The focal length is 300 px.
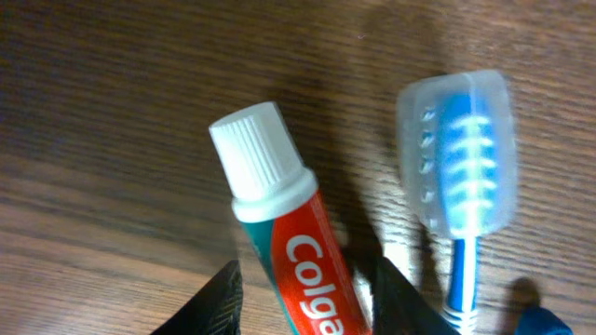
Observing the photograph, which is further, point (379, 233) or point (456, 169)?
point (379, 233)

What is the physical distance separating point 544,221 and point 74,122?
0.142 meters

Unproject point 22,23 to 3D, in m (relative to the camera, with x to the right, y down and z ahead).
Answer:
(-0.071, -0.037, 0.078)

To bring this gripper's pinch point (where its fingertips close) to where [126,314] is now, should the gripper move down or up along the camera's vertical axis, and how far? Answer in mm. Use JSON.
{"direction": "down", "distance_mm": 18}

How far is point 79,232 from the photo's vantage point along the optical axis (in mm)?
97

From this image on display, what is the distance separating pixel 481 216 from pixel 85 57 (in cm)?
10.6

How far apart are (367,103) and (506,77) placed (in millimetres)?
36

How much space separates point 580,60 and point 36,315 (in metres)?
0.188

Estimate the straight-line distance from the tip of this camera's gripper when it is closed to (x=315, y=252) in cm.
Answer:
2.5

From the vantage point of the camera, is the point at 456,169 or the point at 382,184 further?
the point at 382,184

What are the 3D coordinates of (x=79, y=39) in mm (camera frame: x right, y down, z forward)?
(-57, -33, 79)

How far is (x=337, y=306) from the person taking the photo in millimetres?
80

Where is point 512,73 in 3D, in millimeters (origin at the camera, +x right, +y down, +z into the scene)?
(57, -24, 78)

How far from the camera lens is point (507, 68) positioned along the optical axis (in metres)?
0.078

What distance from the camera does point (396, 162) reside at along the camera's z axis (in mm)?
86

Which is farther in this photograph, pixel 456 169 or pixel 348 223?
pixel 348 223

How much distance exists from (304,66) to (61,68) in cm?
6.6

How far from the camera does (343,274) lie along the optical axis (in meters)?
0.081

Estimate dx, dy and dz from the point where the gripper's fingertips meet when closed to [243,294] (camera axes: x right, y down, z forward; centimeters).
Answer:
(-1.7, 0.9, 0.7)

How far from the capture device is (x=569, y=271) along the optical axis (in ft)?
0.314

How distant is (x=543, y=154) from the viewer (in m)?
0.084

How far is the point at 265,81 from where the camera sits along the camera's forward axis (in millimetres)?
81

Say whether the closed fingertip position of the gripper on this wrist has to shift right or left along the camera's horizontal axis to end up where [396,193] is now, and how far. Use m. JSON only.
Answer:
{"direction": "right", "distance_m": 0.030}

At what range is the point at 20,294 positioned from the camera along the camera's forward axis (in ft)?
0.348
